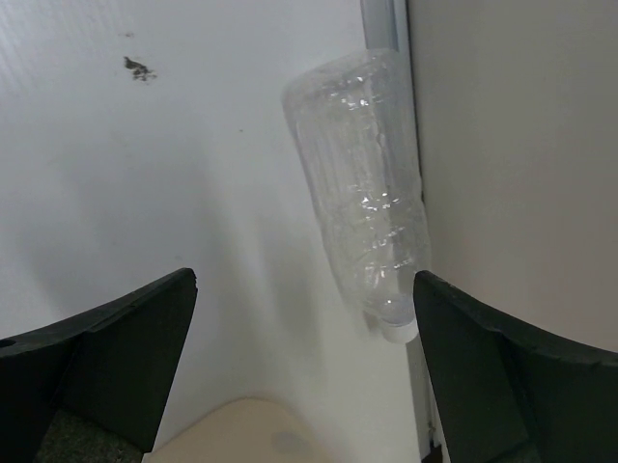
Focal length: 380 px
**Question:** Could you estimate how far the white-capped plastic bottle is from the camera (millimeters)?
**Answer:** 257 mm.

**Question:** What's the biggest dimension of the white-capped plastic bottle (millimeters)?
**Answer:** 204 mm.

